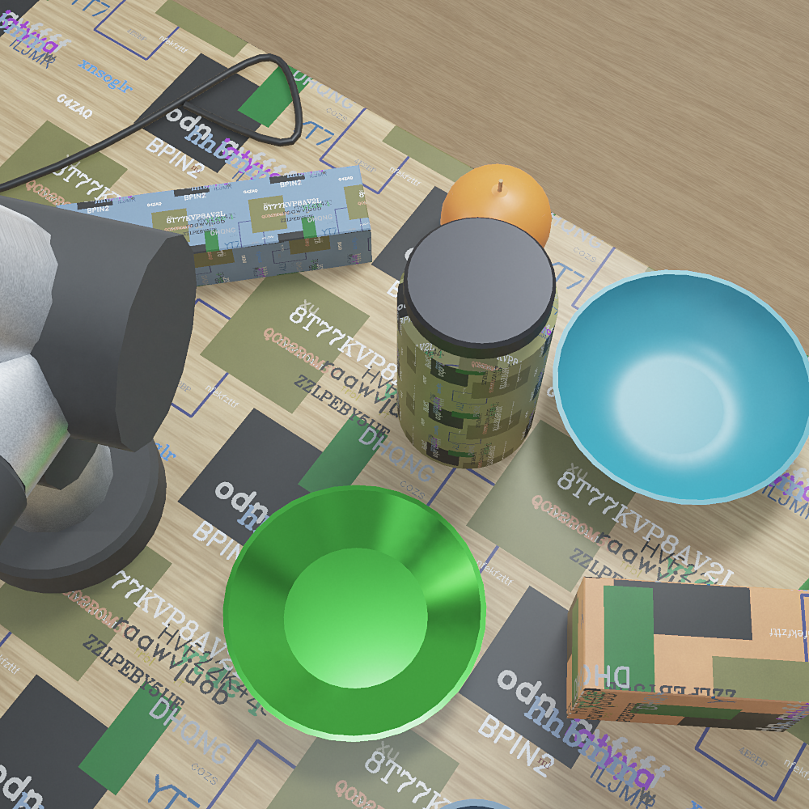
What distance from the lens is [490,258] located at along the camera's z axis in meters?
0.63

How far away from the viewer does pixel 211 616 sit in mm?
710

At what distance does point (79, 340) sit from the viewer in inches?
18.66

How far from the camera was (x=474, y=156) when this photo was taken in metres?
1.66

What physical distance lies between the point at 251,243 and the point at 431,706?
0.30m

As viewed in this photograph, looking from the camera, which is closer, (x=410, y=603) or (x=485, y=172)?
(x=410, y=603)

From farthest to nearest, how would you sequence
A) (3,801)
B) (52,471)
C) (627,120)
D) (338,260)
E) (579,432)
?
(627,120) → (338,260) → (579,432) → (3,801) → (52,471)

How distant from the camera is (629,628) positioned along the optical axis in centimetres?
63.5

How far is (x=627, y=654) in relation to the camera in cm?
63.0

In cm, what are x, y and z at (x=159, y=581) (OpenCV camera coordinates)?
(-13.9, 10.1, 71.8)

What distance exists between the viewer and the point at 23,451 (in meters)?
0.47

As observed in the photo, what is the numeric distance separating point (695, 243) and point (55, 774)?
3.793 ft

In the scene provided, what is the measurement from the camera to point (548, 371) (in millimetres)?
777

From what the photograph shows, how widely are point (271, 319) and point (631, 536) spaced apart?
258 millimetres

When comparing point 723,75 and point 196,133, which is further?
point 723,75

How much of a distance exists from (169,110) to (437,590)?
38.3 cm

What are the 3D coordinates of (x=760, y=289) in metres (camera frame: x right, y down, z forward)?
(0.445, -0.144, 1.574)
